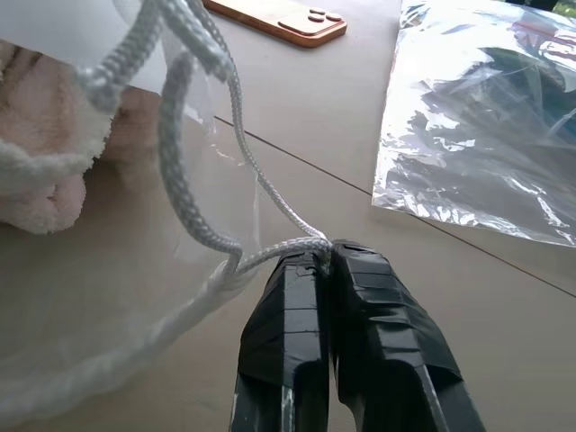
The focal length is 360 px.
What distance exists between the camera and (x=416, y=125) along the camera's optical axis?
235 mm

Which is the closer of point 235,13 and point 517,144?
point 517,144

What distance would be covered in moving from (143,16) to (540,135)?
26.0cm

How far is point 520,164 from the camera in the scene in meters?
0.220

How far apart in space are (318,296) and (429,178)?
16.3cm

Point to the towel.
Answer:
(38, 177)

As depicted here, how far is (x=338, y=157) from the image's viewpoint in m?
0.213

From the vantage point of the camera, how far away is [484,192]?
0.668ft

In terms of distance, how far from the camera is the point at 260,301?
0.237ft

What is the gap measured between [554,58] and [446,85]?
0.272 ft

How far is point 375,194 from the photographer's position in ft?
0.630

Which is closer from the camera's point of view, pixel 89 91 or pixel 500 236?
pixel 89 91

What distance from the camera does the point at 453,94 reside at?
255 millimetres

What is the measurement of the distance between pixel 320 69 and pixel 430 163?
13.1 cm

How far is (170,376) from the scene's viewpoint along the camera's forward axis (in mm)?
114

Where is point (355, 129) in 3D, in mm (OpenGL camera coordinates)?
(50, 56, -236)

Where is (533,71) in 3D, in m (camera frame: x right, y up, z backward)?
(0.182, 0.101, -0.252)

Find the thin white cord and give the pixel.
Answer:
[193, 226]

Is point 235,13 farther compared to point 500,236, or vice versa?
point 235,13
